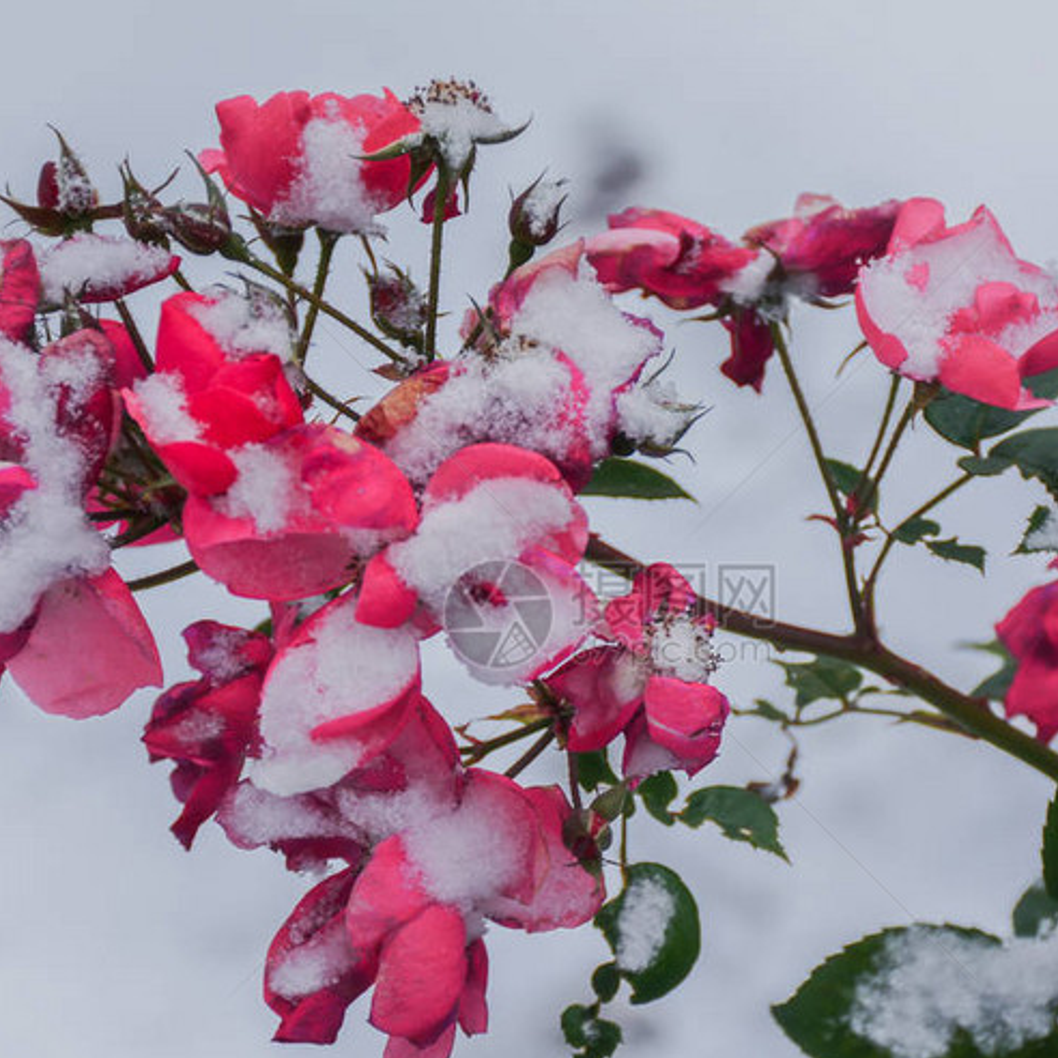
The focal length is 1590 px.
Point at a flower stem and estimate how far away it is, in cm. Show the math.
Pixel: (435, 261)
Edges: (429, 358), (441, 164)
Size in pixels = √((441 - 429)² + (358 - 164)²) = 194 px
Physical size ≈ 3.6 cm
Distance from the camera = focal length · physical size / size in pixels = 1590 · 3.6 / 194 = 29.5 cm
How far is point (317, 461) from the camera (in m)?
0.242
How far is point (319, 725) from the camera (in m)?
0.239
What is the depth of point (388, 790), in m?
0.272
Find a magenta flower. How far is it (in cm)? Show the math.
Pixel: (261, 459)
Edges: (162, 306), (345, 581)
Size in pixels = √((345 - 162)² + (581 - 306)²) = 330 px
Physical size ≈ 5.1 cm
Distance from the camera = focal length · physical size / size in pixels = 1590 · 5.1 / 330 = 24.6 cm
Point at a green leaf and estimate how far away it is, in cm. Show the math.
Pixel: (869, 981)
Edges: (773, 1007), (1056, 1011)
Size in pixels = √((1056 - 773)² + (1011 - 1007)²) = 283 px
Physical size ≈ 4.8 cm
Distance from the camera = focal length · physical size / size in pixels = 1590 · 4.8 / 283 = 27.0 cm
